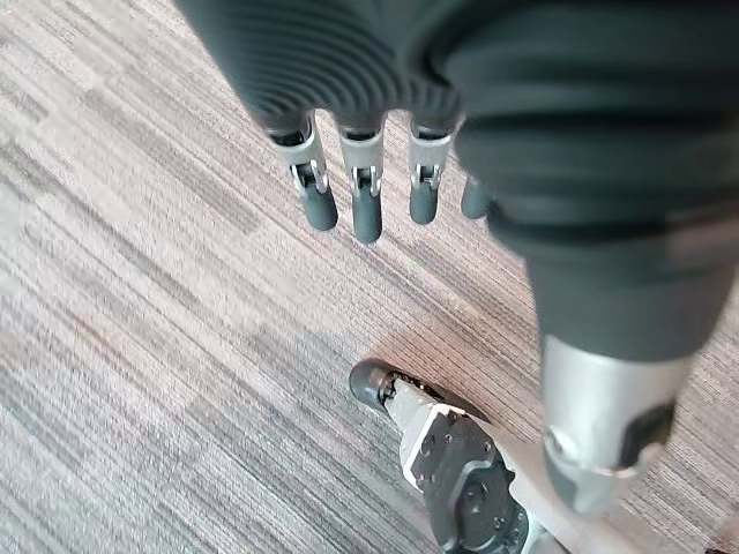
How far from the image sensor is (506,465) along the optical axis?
0.731 ft

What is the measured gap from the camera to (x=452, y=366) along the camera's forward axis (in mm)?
473

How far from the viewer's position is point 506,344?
489 mm

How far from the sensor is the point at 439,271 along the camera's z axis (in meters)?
0.510

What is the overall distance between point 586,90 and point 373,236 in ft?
0.453

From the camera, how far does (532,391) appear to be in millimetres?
471

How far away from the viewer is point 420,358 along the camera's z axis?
1.548ft

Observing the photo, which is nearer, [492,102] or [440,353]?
[492,102]

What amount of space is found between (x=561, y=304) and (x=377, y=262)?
444 millimetres

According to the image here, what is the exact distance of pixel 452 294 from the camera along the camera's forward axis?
1.647 ft

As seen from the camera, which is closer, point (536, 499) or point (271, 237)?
point (536, 499)

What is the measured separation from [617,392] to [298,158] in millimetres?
122

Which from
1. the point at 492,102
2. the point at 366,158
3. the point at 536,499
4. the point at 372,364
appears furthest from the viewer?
the point at 372,364

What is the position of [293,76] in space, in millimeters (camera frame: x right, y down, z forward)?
(-19, -46, 75)

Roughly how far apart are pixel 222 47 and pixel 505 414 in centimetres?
48.8

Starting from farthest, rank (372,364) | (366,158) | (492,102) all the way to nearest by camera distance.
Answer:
(372,364) > (366,158) > (492,102)

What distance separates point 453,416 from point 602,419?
8.69 inches

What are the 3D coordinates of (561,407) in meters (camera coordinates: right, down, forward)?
(0.038, 0.026, 0.075)

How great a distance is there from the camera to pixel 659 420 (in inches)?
2.69

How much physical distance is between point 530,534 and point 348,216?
42.8cm

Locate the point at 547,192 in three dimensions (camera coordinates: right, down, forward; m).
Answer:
(0.026, -0.015, 0.055)

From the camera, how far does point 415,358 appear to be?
0.471 metres
